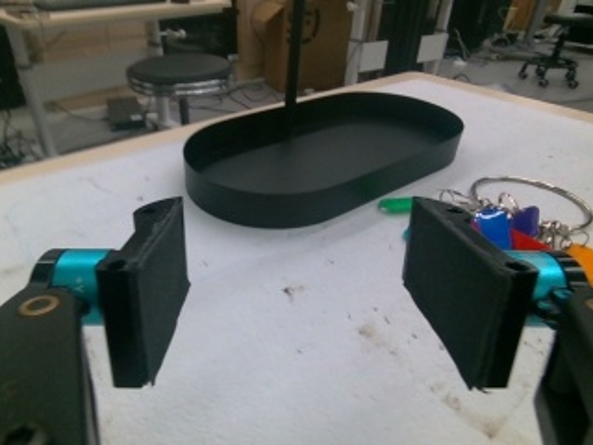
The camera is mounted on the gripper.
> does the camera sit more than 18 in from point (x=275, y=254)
nope
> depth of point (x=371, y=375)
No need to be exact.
19 cm
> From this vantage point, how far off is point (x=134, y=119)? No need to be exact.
199 cm
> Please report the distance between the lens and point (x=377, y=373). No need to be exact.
20 cm
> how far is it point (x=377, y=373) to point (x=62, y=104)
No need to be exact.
244 cm
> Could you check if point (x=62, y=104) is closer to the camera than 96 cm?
nope
